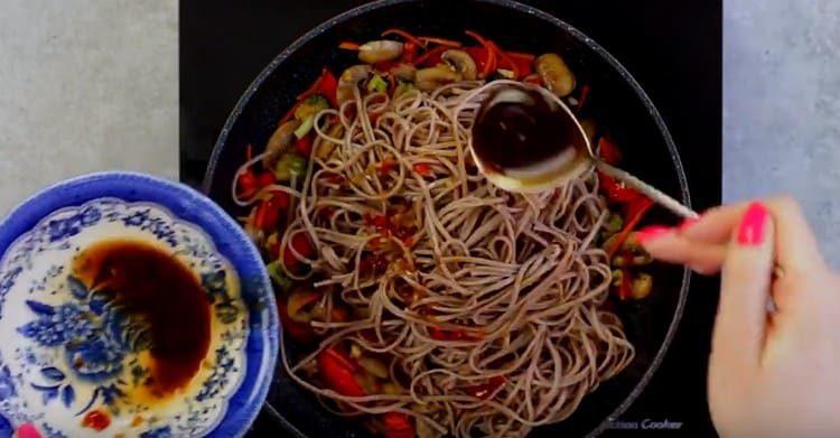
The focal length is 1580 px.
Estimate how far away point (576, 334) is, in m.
0.82
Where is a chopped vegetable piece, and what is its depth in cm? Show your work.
Location: (630, 226)
Endpoints: (607, 257), (650, 199)
Apparent size = √((650 − 607)² + (257 − 199)²) = 72 px
True size ≈ 3.7 cm
Depth = focal length × true size ÷ apparent size = 1580 × 3.7 ÷ 72 = 81.2 cm
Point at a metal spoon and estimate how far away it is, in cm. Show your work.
Location: (553, 157)
Endpoints: (479, 114), (697, 215)
Apparent size = √((697 − 479)² + (215 − 114)²) = 240 px
True size ≈ 11.9 cm
Depth = focal length × true size ÷ apparent size = 1580 × 11.9 ÷ 240 = 78.3 cm
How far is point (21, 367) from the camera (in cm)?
77.3
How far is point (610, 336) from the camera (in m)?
0.81
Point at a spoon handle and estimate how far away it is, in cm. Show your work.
Location: (647, 190)
Endpoints: (596, 161), (699, 216)
Apparent size = √((699 − 596)² + (216 − 161)²) = 117 px
True size ≈ 5.5 cm
Depth = focal length × true size ÷ apparent size = 1580 × 5.5 ÷ 117 = 74.3 cm
